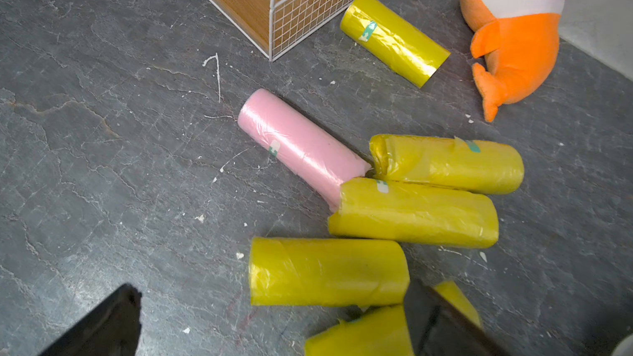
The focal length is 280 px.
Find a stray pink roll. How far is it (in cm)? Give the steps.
Position in the image: (297, 142)
Opposite edges: (245, 103), (344, 182)
Apparent span = √((344 - 245)² + (182 - 103)²) = 127 px
True span ≈ 12.3 cm
Distance = focal length × true span / apparent span = 280 × 12.3 / 127 = 27.1 cm
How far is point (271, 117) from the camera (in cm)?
28.3
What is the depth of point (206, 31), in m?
0.375
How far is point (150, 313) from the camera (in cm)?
24.7
